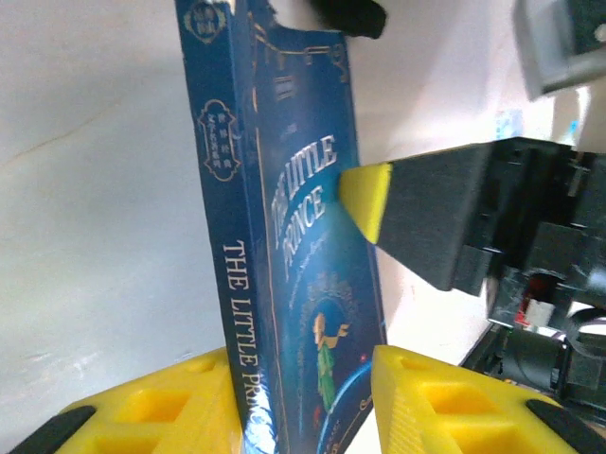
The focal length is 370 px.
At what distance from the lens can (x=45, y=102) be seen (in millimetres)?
102

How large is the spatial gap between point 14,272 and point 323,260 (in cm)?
11.2

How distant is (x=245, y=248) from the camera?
66mm

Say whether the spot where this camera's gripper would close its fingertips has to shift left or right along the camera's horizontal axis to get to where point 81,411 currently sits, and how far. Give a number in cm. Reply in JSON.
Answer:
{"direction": "left", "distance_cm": 3.9}

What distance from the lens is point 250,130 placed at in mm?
65

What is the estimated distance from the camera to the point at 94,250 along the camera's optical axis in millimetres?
116

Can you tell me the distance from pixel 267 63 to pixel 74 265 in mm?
86

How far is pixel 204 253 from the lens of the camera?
14.5 cm

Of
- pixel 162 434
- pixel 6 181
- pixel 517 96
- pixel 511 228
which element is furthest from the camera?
pixel 517 96

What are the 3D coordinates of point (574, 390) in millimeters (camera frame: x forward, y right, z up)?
(368, 271, -164)

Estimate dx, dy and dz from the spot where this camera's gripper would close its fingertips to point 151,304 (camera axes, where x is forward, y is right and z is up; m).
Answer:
(0.038, -0.055, 0.007)

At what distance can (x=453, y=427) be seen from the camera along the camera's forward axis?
0.06 metres

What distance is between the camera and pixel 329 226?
0.17 m

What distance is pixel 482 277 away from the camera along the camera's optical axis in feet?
0.47

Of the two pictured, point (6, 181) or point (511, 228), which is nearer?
point (6, 181)

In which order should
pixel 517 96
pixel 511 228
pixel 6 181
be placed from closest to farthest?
pixel 6 181, pixel 511 228, pixel 517 96

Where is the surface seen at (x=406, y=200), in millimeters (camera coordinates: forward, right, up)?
(147, 41, 10)

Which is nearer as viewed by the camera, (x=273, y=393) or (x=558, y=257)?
(x=273, y=393)

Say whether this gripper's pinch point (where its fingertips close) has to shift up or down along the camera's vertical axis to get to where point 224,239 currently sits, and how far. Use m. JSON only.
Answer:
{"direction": "up", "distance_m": 0.032}

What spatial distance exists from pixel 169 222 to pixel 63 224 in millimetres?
33

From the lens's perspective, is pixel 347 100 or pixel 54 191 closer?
pixel 54 191

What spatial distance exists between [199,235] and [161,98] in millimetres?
50

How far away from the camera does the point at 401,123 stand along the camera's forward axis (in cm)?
23.8

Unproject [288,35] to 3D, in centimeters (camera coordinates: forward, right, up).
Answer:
(13.1, -0.5, 6.8)

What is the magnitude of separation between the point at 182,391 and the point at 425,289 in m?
0.25

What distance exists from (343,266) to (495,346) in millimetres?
342

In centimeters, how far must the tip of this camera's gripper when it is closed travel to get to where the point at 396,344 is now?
19.6
